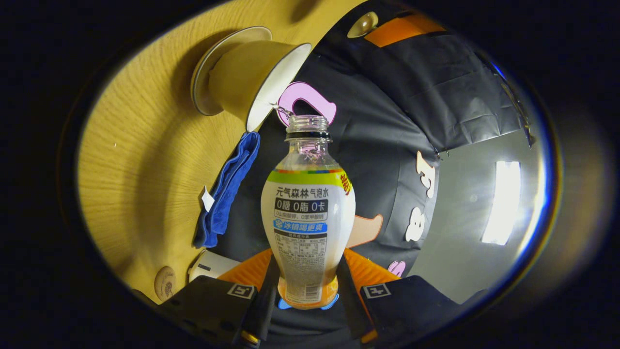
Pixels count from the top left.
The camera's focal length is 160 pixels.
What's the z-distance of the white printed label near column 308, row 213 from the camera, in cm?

7.5 centimetres.

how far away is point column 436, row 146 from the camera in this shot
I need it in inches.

40.3 inches.

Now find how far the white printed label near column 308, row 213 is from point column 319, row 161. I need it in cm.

3.4 centimetres.

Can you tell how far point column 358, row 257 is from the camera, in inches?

4.2 inches.

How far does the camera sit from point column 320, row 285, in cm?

9.6 centimetres.

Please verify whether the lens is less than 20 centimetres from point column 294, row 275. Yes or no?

Yes.

